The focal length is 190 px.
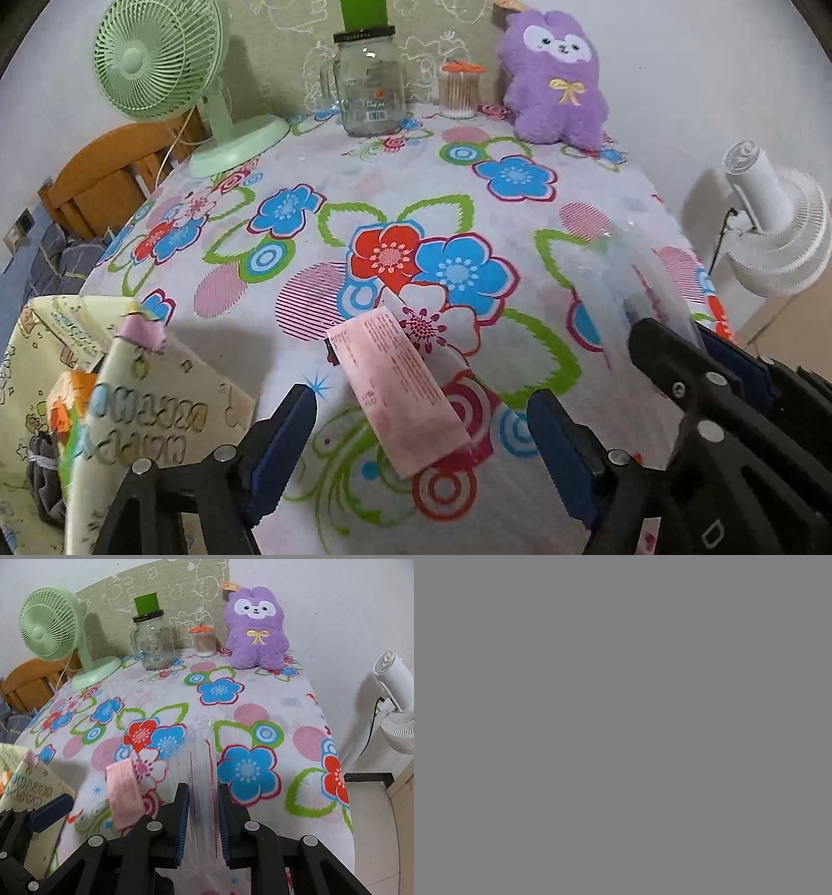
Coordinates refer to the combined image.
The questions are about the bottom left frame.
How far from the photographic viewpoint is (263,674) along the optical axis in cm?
36.9

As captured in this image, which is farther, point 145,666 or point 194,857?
point 145,666

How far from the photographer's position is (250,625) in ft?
1.14

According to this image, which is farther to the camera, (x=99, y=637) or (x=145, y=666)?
(x=99, y=637)

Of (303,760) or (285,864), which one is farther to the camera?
(303,760)

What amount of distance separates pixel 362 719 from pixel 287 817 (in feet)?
2.21

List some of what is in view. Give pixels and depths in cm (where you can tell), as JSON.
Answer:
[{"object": "clear plastic pack", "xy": [200, 764]}, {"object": "purple plush", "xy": [254, 628], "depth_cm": 34.4}, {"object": "white floor fan", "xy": [411, 705]}]

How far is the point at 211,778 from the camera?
11.4 cm

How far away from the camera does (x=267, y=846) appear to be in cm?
6.1

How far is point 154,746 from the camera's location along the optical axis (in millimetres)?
252

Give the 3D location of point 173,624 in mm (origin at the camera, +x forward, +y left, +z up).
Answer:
(478, 90, 292)

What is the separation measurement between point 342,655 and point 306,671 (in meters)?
0.13

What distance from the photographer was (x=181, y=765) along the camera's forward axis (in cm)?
13.1

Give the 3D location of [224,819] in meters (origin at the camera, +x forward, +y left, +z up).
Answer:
(0.083, -0.008, -0.044)

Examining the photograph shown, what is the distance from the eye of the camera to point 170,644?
417 mm

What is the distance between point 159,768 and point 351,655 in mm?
605

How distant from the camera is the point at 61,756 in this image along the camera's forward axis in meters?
0.26

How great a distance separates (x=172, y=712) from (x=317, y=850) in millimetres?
277
